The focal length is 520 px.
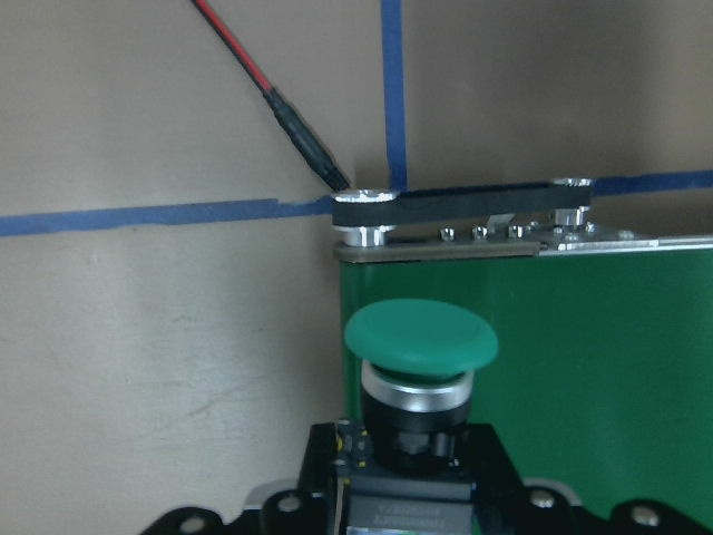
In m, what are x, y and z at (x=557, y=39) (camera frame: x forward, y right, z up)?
(0.262, 0.100, 0.117)

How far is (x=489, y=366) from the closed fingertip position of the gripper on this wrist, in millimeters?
75

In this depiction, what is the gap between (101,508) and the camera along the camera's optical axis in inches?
11.50

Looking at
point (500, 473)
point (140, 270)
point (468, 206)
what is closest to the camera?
point (500, 473)

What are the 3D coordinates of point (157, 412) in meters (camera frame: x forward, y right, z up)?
(0.283, -0.111, -0.079)

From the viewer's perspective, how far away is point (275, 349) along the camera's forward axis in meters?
0.28

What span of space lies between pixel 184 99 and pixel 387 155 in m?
0.10

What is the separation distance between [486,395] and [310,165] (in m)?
0.14

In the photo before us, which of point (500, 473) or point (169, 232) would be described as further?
point (169, 232)

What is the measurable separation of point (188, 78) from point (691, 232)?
283 millimetres

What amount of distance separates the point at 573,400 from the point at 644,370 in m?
0.04

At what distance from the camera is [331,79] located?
25.4 cm

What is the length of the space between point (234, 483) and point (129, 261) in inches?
5.48

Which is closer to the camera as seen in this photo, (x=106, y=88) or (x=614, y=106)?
(x=106, y=88)

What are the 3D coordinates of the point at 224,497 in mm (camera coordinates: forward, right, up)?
(299, -78, -132)

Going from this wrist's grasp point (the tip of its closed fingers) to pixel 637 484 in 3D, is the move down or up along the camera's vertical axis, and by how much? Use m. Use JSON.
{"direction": "down", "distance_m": 0.043}

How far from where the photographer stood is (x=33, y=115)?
0.797 feet

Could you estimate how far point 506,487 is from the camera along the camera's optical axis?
119 mm

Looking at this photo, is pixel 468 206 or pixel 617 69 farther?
pixel 617 69

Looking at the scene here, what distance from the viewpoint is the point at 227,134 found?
25.4 centimetres

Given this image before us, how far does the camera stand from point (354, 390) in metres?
0.19

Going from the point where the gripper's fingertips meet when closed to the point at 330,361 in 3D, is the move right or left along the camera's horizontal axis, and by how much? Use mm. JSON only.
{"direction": "left", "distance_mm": 29}

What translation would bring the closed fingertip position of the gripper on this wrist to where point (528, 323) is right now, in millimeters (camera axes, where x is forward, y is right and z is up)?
(56, 58, 35)

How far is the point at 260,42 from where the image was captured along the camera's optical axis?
0.25 metres

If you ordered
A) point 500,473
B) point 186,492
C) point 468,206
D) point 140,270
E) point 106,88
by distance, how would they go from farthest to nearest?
point 186,492 > point 140,270 > point 106,88 > point 468,206 > point 500,473

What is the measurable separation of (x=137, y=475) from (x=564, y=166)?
290 mm

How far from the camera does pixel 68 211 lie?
0.25 metres
